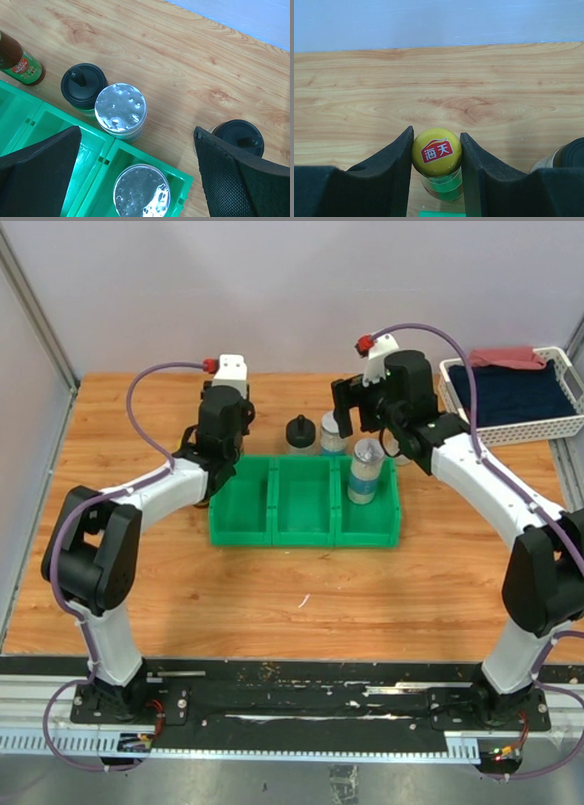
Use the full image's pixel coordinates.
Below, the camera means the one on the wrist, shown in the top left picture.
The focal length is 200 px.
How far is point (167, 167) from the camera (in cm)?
27.2
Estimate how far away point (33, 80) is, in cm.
36.7
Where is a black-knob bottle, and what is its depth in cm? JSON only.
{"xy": [83, 85], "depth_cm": 26.1}
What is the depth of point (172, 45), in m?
0.405
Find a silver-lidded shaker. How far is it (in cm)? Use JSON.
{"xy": [141, 191], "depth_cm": 19.6}
